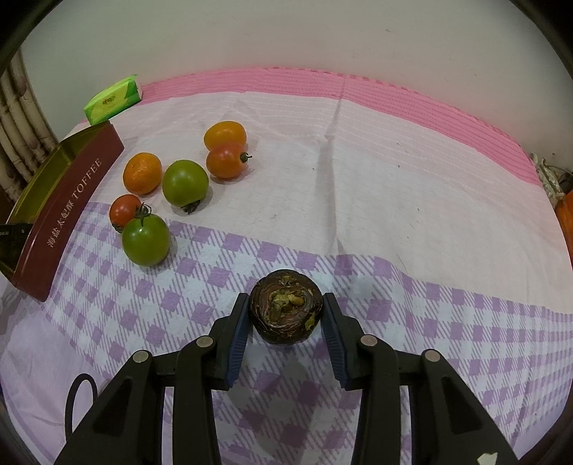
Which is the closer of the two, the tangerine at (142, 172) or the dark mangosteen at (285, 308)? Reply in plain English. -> It looks like the dark mangosteen is nearer.
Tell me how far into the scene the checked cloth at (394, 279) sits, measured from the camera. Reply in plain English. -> 12.1 cm, roughly.
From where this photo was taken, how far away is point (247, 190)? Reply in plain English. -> Estimated at 17.2 cm.
